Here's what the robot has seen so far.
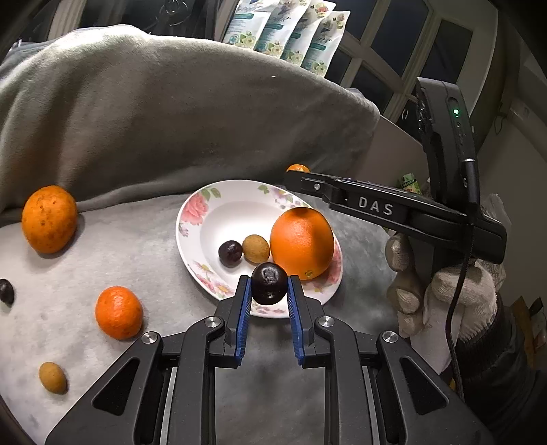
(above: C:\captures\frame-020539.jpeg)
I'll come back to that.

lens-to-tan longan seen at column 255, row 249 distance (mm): 200
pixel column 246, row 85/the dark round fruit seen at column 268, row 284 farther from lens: pixel column 246, row 85
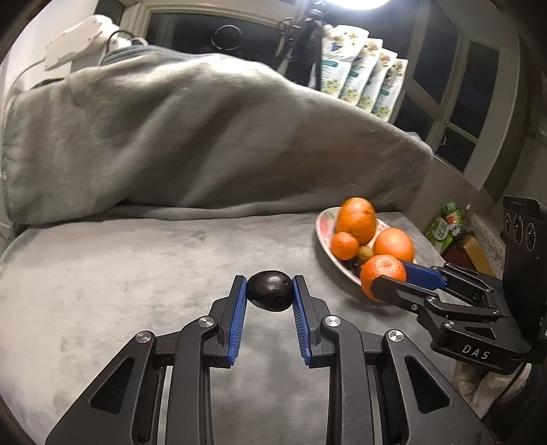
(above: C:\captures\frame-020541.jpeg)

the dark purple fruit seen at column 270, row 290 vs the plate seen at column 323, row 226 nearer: dark purple fruit
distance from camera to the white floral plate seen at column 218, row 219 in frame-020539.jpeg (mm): 231
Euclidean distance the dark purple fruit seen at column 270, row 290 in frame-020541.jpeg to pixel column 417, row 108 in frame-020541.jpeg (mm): 1862
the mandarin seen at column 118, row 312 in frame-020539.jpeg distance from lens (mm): 108
